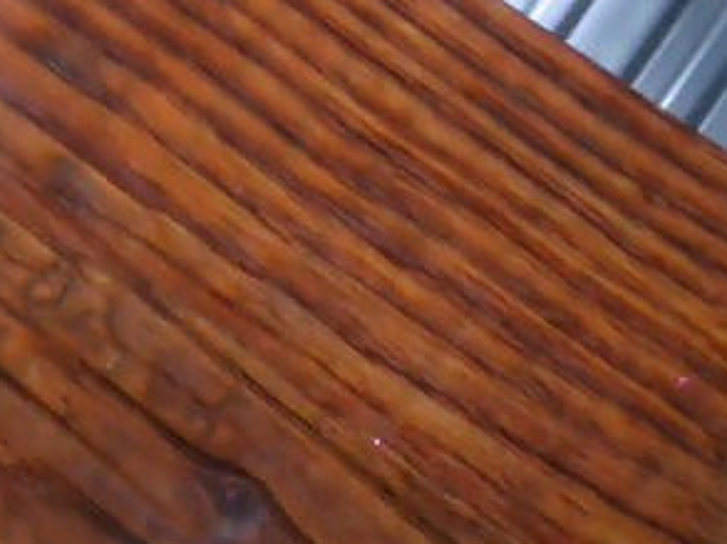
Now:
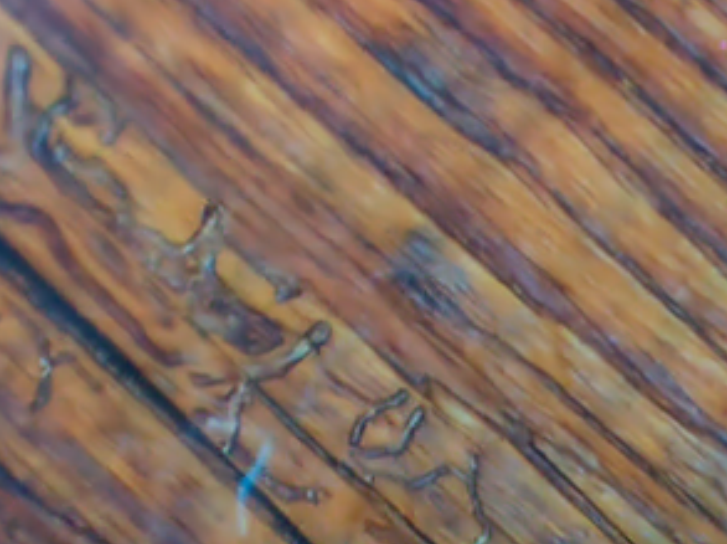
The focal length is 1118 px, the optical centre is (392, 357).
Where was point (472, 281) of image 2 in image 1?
[100, 188]
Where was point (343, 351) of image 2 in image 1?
[14, 238]
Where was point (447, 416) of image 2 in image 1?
[88, 276]
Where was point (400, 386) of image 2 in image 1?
[55, 258]
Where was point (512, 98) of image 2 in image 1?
[116, 71]
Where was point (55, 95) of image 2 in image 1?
out of view
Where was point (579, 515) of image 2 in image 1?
[182, 336]
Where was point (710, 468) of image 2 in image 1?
[267, 299]
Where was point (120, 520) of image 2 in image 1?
out of view
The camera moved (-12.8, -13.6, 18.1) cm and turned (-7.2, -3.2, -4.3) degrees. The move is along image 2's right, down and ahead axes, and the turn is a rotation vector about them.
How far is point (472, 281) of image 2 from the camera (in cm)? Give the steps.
In image 1: (100, 188)
Lens distortion: small
With the camera's turn undone = (100, 188) rotated by (7.2, 3.2, 4.3) degrees = (177, 24)
Disparity in x = 177 - 472 = -295 px
Pixels from centre = 177 - 392 = -215 px
Depth = (focal length * move right - pixels from centre * move ahead) / disparity = (1118 * (-12.8) - (-215) * 18.1) / (-295) = (-14310.4 - (-3891.5)) / (-295) = -10418.9 / (-295) = 35.3 cm
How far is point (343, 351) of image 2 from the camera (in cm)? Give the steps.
In image 1: (14, 238)
Lens distortion: small
With the camera's turn undone = (14, 238) rotated by (7.2, 3.2, 4.3) degrees = (90, 70)
Disparity in y = 70 - 351 = -281 px
Pixels from centre = 70 - 357 = -287 px
Depth = (focal length * move down - pixels from centre * move ahead) / disparity = (1118 * (-13.6) - (-287) * 18.1) / (-281) = (-15204.8 - (-5194.7)) / (-281) = -10010.1 / (-281) = 35.6 cm
